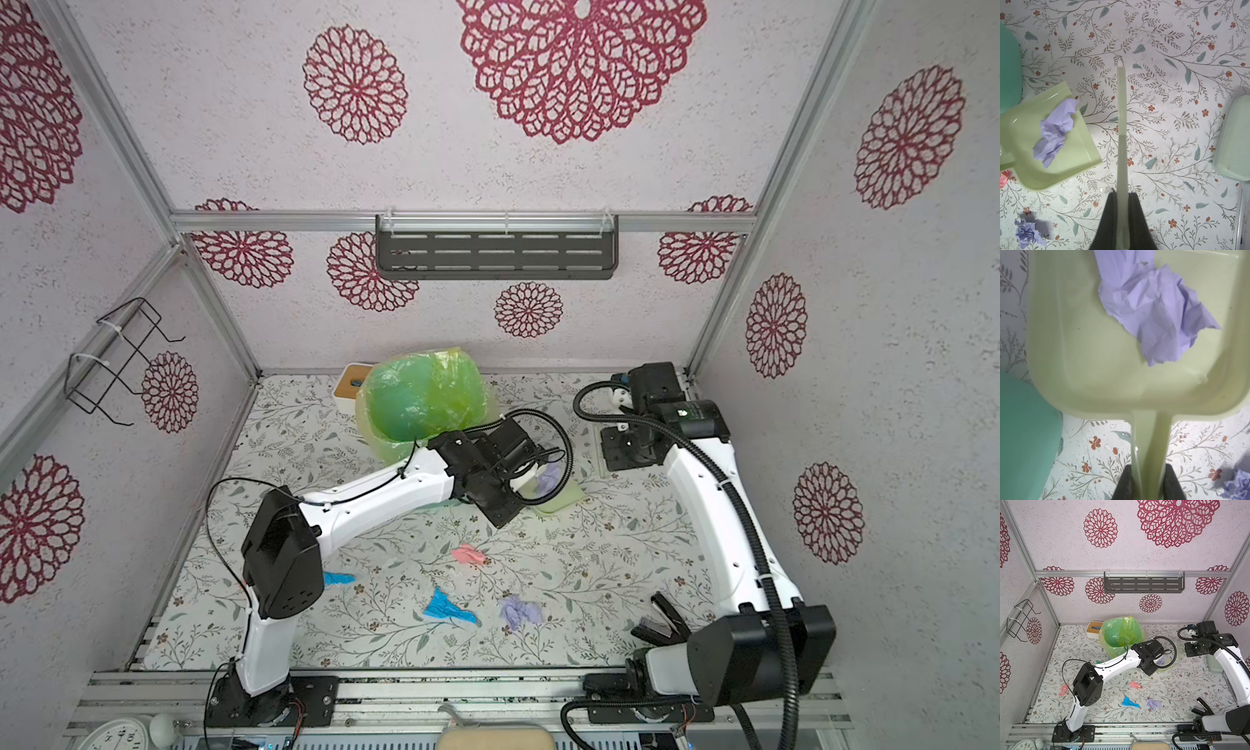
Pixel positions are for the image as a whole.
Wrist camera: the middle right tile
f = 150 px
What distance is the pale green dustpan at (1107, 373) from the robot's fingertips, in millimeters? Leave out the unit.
63
